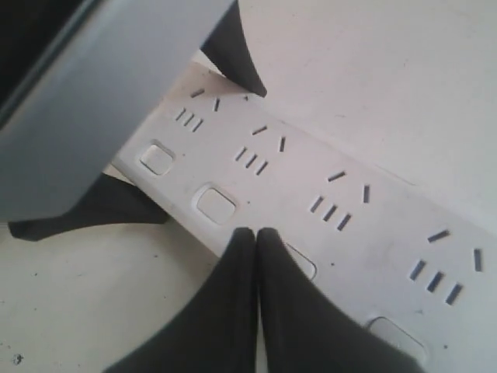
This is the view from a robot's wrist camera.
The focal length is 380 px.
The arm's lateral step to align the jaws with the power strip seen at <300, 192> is 2.2 centimeters to the right.
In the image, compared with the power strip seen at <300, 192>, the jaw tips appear lower.
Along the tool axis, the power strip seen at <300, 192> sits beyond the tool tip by 3.5 centimeters.
